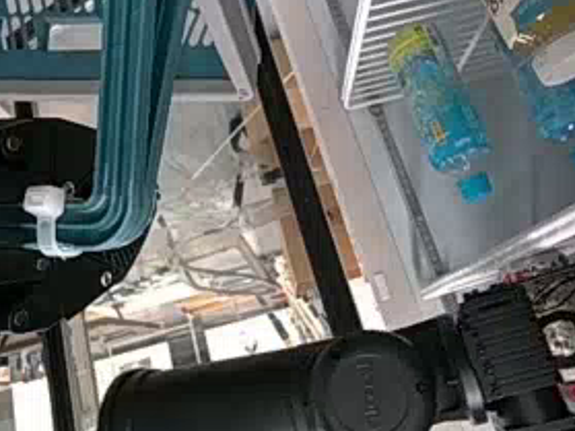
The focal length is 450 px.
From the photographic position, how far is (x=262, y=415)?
27.7cm

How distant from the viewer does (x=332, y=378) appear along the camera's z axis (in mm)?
271

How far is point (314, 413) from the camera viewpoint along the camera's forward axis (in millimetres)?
269

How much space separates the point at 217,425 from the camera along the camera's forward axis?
280 millimetres

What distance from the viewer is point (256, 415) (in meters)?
0.278

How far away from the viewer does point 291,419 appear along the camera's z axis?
10.79 inches

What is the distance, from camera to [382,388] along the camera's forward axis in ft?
0.884
